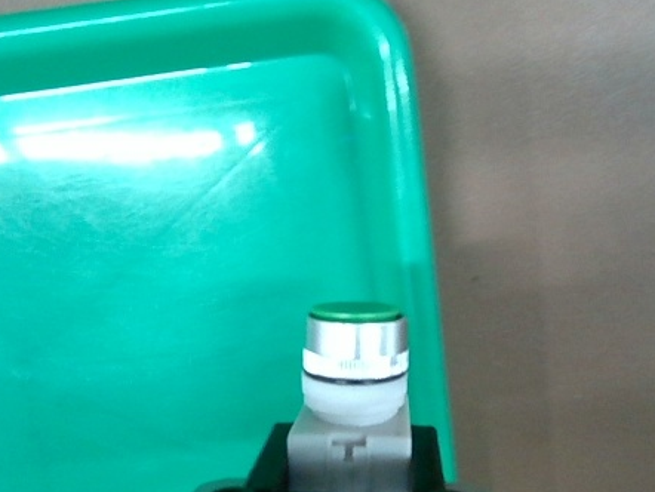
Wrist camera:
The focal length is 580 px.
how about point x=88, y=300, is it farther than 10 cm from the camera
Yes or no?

yes

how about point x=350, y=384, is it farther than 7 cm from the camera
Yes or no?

yes

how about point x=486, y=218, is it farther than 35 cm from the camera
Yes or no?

no

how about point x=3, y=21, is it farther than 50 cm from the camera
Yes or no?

no

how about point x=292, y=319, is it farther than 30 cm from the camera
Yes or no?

no

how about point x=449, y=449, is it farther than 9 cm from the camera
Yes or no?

yes

